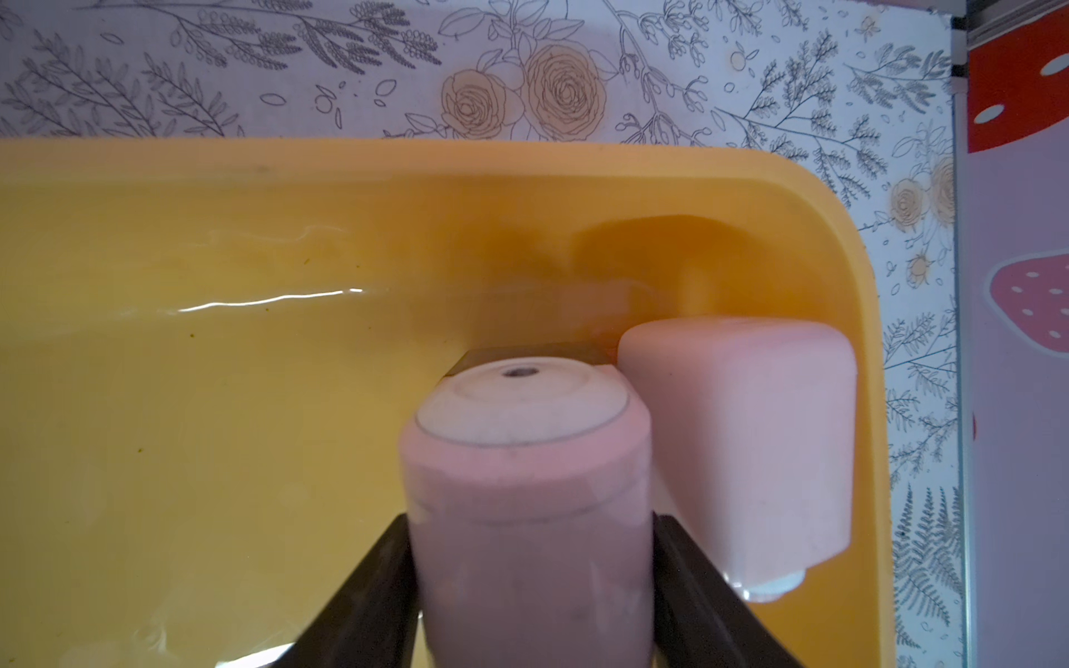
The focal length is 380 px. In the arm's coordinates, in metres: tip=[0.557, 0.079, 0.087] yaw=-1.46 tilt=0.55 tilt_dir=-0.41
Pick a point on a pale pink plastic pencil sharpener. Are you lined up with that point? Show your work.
Pale pink plastic pencil sharpener: pixel (525, 491)
Spot straight below the gripper: (483, 455)
Gap right in the picture ≈ -0.010 m, ignoring height (the point only appears right of the landing spot because of the viewpoint)
Gap up in the picture ≈ 0.024 m, ignoring height (the point only appears below the landing spot because of the viewpoint)
Picture right, in the arm's axes = (cos(yaw), sin(yaw)) = (cos(-1.46), sin(-1.46)) = (0.111, -0.994)
Picture up, in the arm's axes = (-sin(yaw), cos(yaw)) = (0.994, 0.111)
Move = gap right · picture right + gap up · picture up = -0.010 · (0.111, -0.994) + 0.024 · (0.994, 0.111) = (0.023, 0.013) m
Target = tip + move = (0.557, 0.079) + (0.023, 0.013) = (0.580, 0.092) m
Distance to move = √(0.023² + 0.013²) = 0.026 m
Lined up (within 0.02 m)? 0.026 ≥ 0.02, so no
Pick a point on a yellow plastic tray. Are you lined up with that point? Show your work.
Yellow plastic tray: pixel (347, 156)
Spot straight below the gripper: (483, 455)
Gap right in the picture ≈ -0.043 m
Gap up in the picture ≈ 0.083 m
Picture right, in the arm's axes = (cos(yaw), sin(yaw)) = (cos(-1.46), sin(-1.46)) = (0.111, -0.994)
Picture up, in the arm's axes = (-sin(yaw), cos(yaw)) = (0.994, 0.111)
Move = gap right · picture right + gap up · picture up = -0.043 · (0.111, -0.994) + 0.083 · (0.994, 0.111) = (0.078, 0.052) m
Target = tip + move = (0.557, 0.079) + (0.078, 0.052) = (0.635, 0.131) m
Distance to move = √(0.078² + 0.052²) = 0.094 m
Lined up (within 0.02 m)? 0.094 ≥ 0.02, so no
